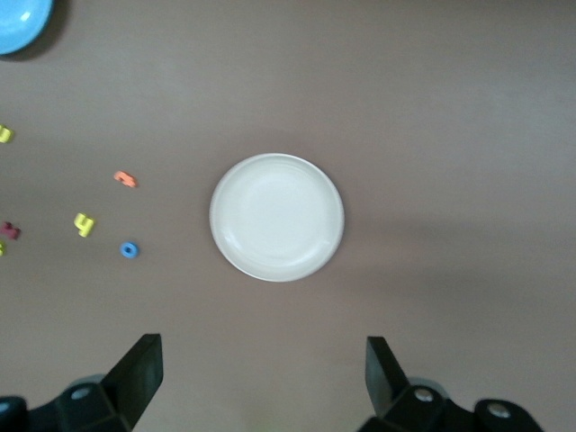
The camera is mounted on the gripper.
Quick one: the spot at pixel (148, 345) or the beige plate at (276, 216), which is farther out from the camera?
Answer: That's the beige plate at (276, 216).
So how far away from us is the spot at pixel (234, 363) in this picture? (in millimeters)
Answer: Close to 613 millimeters.
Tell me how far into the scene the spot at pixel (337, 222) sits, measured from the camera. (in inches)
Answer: Estimated at 20.9 inches.
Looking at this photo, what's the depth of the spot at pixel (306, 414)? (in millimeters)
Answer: It's about 630 millimeters away.
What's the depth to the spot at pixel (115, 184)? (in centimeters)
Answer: The camera is 54.9 centimeters from the spot at pixel (115, 184).
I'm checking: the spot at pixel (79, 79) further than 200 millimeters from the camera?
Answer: Yes.
